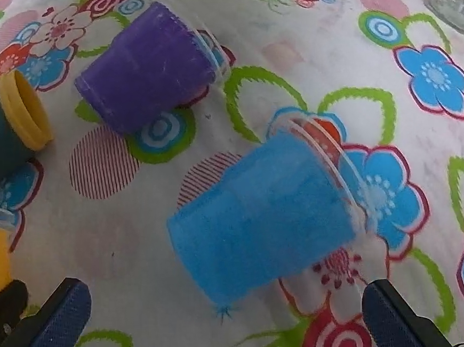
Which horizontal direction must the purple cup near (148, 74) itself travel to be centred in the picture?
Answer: Right.
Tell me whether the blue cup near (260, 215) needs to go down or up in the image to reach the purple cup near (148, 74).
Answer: Up.
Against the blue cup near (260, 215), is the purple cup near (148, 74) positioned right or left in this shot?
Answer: Left.
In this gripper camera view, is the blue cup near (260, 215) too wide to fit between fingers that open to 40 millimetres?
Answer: Yes.
